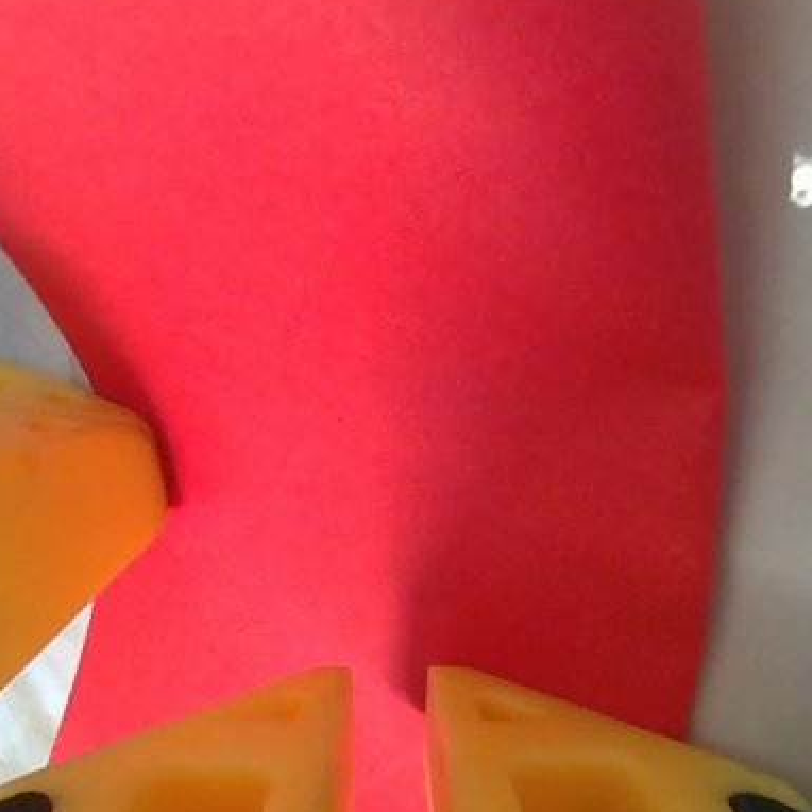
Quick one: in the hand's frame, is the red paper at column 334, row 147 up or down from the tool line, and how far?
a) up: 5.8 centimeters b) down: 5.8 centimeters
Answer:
a) up: 5.8 centimeters
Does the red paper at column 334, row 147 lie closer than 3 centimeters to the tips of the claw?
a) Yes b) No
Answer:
b) No
